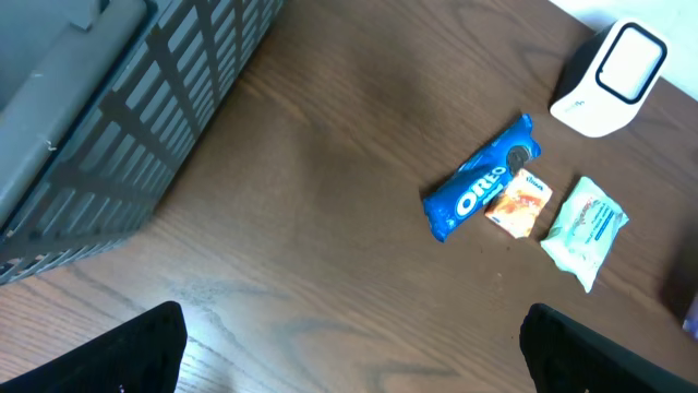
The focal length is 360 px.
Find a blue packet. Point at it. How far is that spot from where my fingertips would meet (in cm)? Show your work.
Where the fingertips would meet: pixel (348, 322), depth ≈ 9.5 cm
Blue packet: pixel (483, 175), depth ≈ 41.3 cm
Forward = object depth - fingertip depth = 41.3 - 9.5 = 31.8 cm
Right of the fingertips ≈ 15.5 cm
Down from the fingertips ≈ -5.9 cm
Straight-line distance = sqrt(forward^2 + right^2 + down^2) = sqrt(31.8^2 + 15.5^2 + (-5.9)^2) = 35.9 cm
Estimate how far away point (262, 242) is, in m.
0.381
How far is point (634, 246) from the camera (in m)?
0.495
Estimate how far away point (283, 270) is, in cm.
38.2
